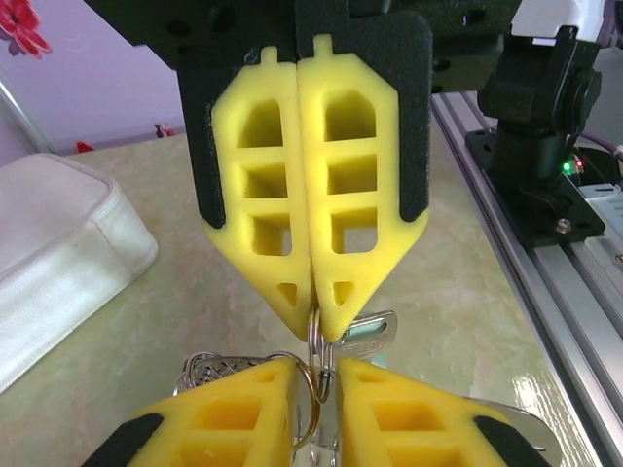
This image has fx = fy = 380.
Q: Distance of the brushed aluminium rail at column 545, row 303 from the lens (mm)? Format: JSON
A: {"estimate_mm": 304}
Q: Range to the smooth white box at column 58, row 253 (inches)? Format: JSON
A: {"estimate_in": 13.4}
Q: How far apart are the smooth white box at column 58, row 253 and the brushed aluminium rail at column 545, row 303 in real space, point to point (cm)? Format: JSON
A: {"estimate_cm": 41.8}
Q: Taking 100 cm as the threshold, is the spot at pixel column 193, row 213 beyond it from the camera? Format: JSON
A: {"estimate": false}
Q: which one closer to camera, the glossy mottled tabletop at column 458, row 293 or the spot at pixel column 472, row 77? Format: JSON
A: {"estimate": "spot at pixel column 472, row 77"}
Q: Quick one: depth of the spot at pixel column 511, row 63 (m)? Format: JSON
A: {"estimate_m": 0.313}
